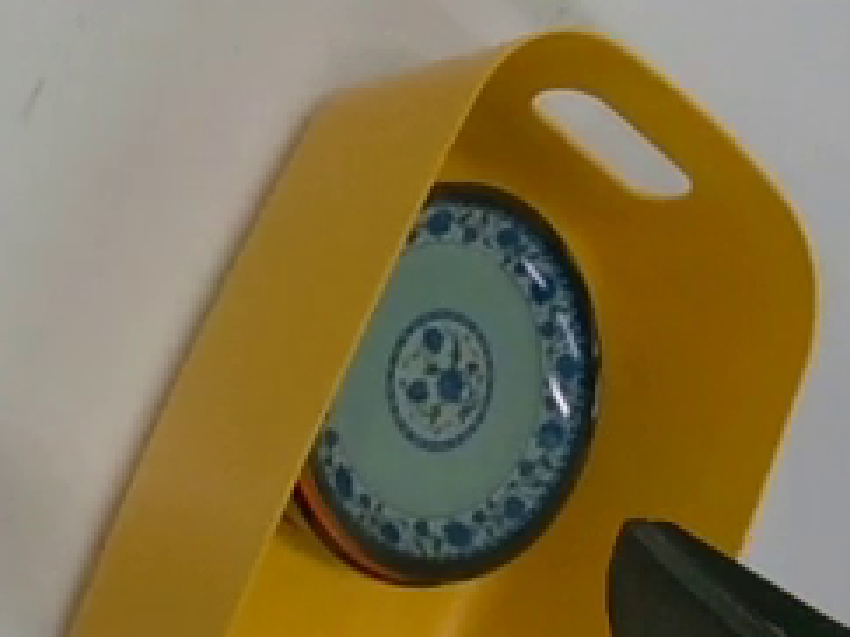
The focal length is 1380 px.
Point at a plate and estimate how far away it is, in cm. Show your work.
Position in the image: (452, 439)
Edges: (392, 574), (551, 228)
Size in pixels = √((551 − 392)² + (574 − 228)²) = 381 px
Actual size ≈ 14.9 cm
Distance from the camera = focal length × actual size / size in pixels = 1380 × 14.9 / 381 = 54.0 cm
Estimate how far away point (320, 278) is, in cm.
45.1
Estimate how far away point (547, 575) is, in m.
0.59
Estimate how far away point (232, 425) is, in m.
0.45
